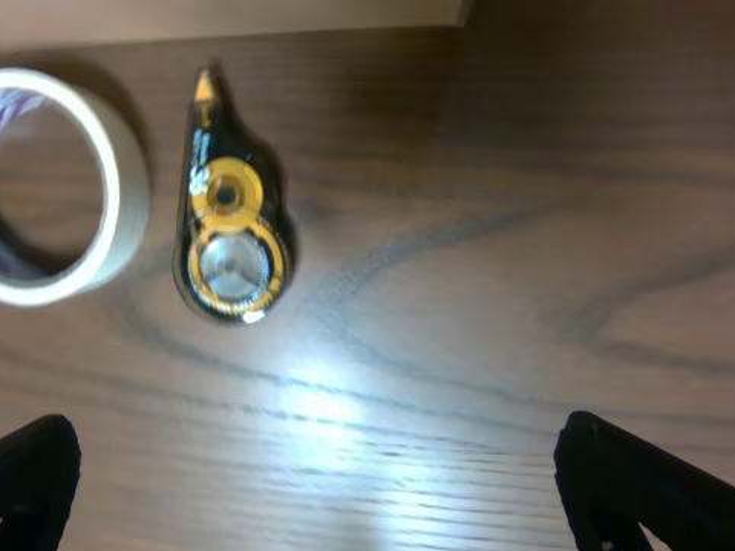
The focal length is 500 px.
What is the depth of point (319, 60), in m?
0.19
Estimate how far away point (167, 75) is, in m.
0.20
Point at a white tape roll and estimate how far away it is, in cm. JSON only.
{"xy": [5, 92], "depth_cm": 19.5}
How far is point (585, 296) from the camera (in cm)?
18.6
